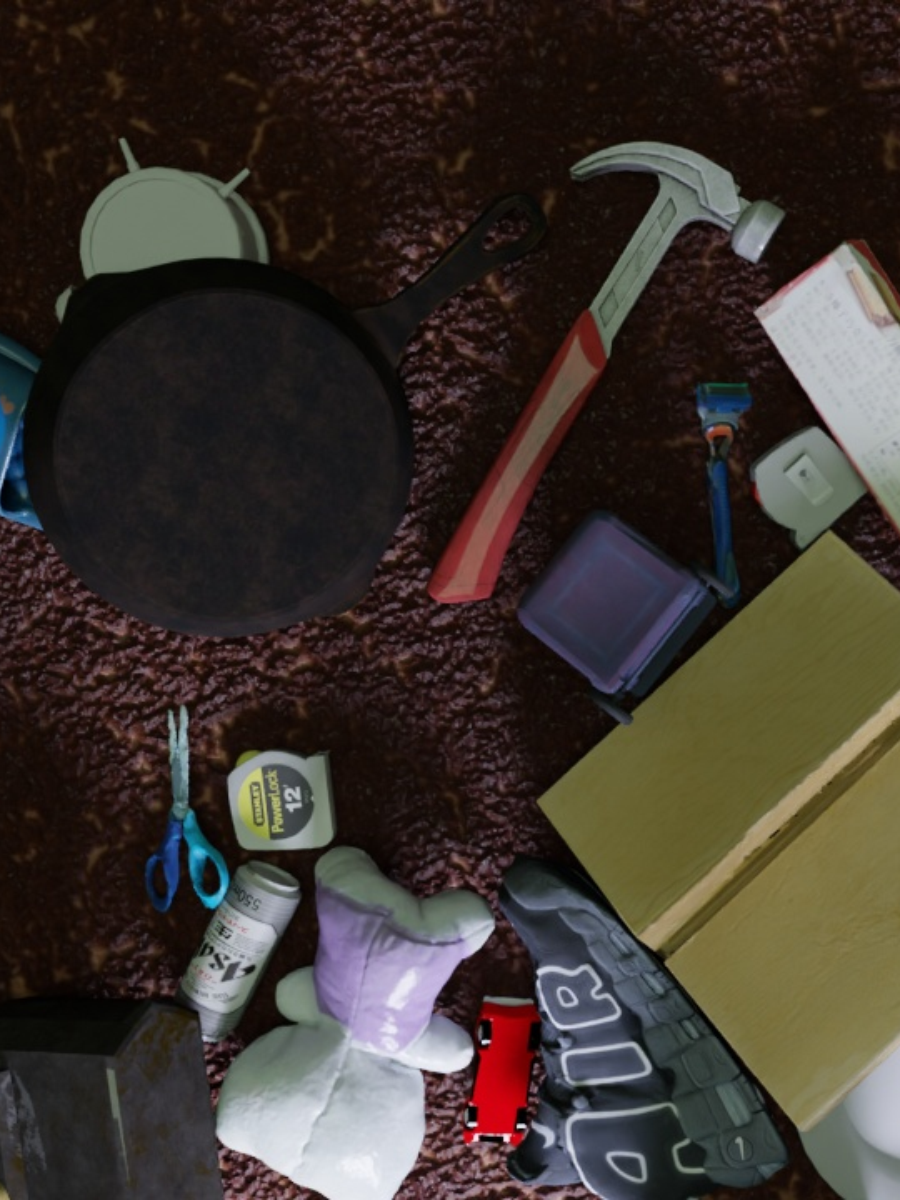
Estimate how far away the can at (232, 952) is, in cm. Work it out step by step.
Opposite edges: (289, 873), (203, 1041)
Real span across the line of sight ≈ 11.7 cm
Span in pixels = √((289 − 203)² + (1041 − 873)²) = 189 px
Focal length ≈ 1530 px
Depth = focal length × real span / span in pixels = 1530 × 11.7 / 189 = 94.7 cm
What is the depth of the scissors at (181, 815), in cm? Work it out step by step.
Opposite edges: (172, 709), (171, 907)
Real span across the line of sight ≈ 12.4 cm
Span in pixels = √((172 − 171)² + (907 − 709)²) = 198 px
Depth = focal length × real span / span in pixels = 1530 × 12.4 / 198 = 95.8 cm
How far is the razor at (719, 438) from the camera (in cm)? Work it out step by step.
Opposite edges: (726, 382), (726, 608)
Real span across the line of sight ≈ 14.1 cm
Span in pixels = 608 − 382 = 226 px
Depth = focal length × real span / span in pixels = 1530 × 14.1 / 226 = 95.5 cm
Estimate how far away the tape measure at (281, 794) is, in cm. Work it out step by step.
Opposite edges: (228, 800), (332, 800)
Real span across the line of sight ≈ 6.5 cm
Span in pixels = 332 − 228 = 104 px
Depth = focal length × real span / span in pixels = 1530 × 6.5 / 104 = 95.6 cm
